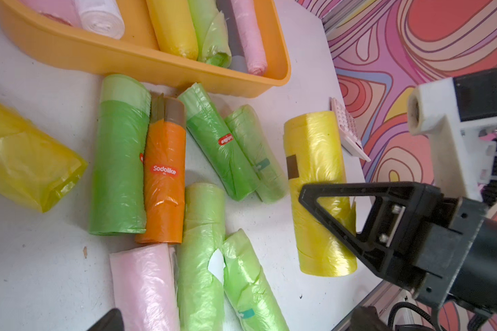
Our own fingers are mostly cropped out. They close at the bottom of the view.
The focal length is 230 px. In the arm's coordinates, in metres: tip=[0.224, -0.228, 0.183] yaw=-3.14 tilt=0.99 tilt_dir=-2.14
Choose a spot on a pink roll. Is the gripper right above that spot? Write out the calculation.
Pink roll: at (141, 267)
Going straight down, the gripper lands at: (136, 298)
Error right in the image ≈ 0.000 m
Error up in the image ≈ 0.022 m
Image right, in the arm's axes = (cos(yaw), sin(yaw)) = (cos(-3.14), sin(-3.14)) = (-1.000, -0.002)
Image up, in the arm's axes = (-sin(yaw), cos(yaw)) = (0.002, -1.000)
Move = error right × image right + error up × image up = 0.000 × (-1.000, -0.002) + 0.022 × (0.002, -1.000) = (0.000, -0.022) m
Goal = tip + move = (0.224, -0.228) + (0.000, -0.022) = (0.224, -0.250) m
Distance to move = √(0.000² + (-0.022)²) = 0.022 m
Lined up (within 0.02 m)? 0.022 ≥ 0.02, so no
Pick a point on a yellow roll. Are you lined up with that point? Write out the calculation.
Yellow roll: at (312, 142)
Going straight down, the gripper lands at: (136, 298)
Error right in the image ≈ 0.091 m
Error up in the image ≈ 0.115 m
Image right, in the arm's axes = (cos(yaw), sin(yaw)) = (cos(-3.14), sin(-3.14)) = (-1.000, -0.002)
Image up, in the arm's axes = (-sin(yaw), cos(yaw)) = (0.002, -1.000)
Move = error right × image right + error up × image up = 0.091 × (-1.000, -0.002) + 0.115 × (0.002, -1.000) = (-0.091, -0.115) m
Goal = tip + move = (0.224, -0.228) + (-0.091, -0.115) = (0.133, -0.343) m
Distance to move = √((-0.091)² + (-0.115)²) = 0.147 m
Lined up (within 0.02 m)? 0.147 ≥ 0.02, so no
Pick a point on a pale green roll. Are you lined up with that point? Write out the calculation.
Pale green roll: at (248, 290)
Going straight down, the gripper lands at: (136, 298)
Error right in the image ≈ 0.122 m
Error up in the image ≈ 0.000 m
Image right, in the arm's axes = (cos(yaw), sin(yaw)) = (cos(-3.14), sin(-3.14)) = (-1.000, -0.002)
Image up, in the arm's axes = (-sin(yaw), cos(yaw)) = (0.002, -1.000)
Move = error right × image right + error up × image up = 0.122 × (-1.000, -0.002) + 0.000 × (0.002, -1.000) = (-0.122, 0.000) m
Goal = tip + move = (0.224, -0.228) + (-0.122, 0.000) = (0.102, -0.228) m
Distance to move = √((-0.122)² + 0.000²) = 0.122 m
Lined up (within 0.02 m)? 0.122 ≥ 0.02, so no
